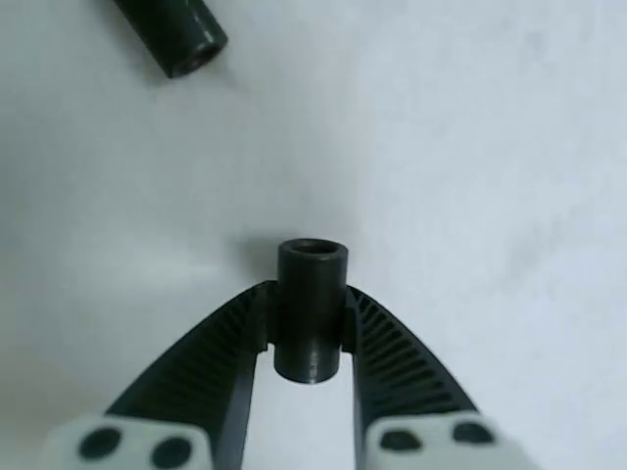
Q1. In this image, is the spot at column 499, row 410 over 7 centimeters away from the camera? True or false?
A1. True

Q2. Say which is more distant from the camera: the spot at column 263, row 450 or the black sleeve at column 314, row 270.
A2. The spot at column 263, row 450

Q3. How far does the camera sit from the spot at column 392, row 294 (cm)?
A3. 13.6 centimeters

